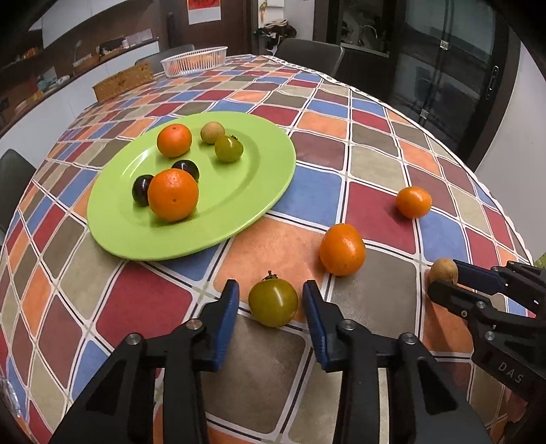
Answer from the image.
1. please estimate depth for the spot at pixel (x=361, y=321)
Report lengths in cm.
11.7 cm.
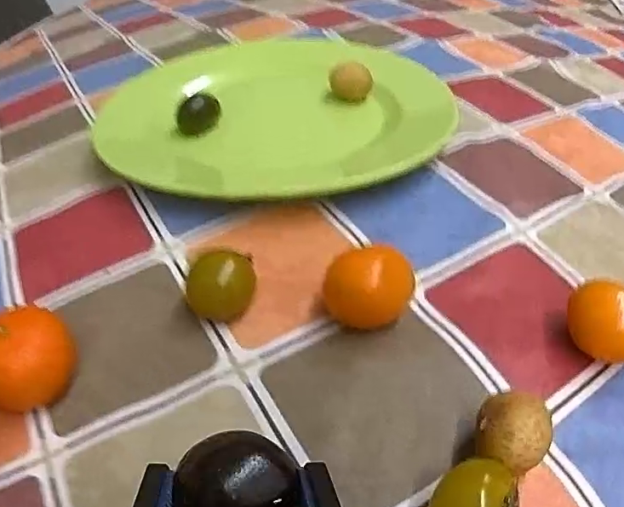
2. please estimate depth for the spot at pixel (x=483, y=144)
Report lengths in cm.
30.5 cm.
